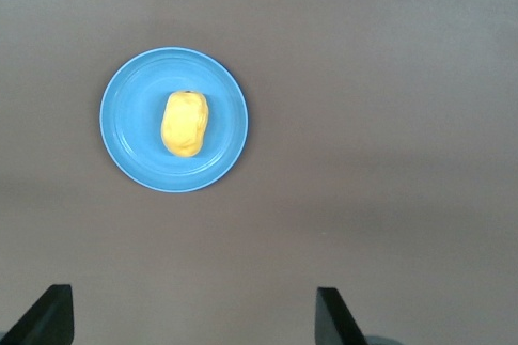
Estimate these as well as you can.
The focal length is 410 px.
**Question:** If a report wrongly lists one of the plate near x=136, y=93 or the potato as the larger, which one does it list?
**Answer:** the potato

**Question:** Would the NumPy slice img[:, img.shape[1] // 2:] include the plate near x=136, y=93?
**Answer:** no

